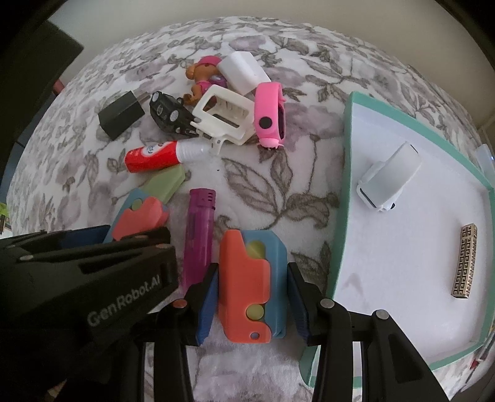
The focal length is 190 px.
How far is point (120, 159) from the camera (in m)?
0.16
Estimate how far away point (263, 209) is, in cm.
13.6
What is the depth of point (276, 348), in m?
0.11
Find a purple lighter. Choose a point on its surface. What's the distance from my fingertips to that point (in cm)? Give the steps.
Where the fingertips would meet: at (252, 270), depth: about 12.9 cm
Purple lighter: at (201, 203), depth: about 12.9 cm
Ahead = object depth - fingertip depth = 12.9 - 12.9 = 0.0 cm
Right of the fingertips: about -3.5 cm
Down from the fingertips: about -4.7 cm
Straight-line distance = sqrt(ahead^2 + right^2 + down^2) = sqrt(0.0^2 + (-3.5)^2 + (-4.7)^2) = 5.9 cm
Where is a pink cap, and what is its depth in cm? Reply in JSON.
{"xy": [213, 60], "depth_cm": 14.2}
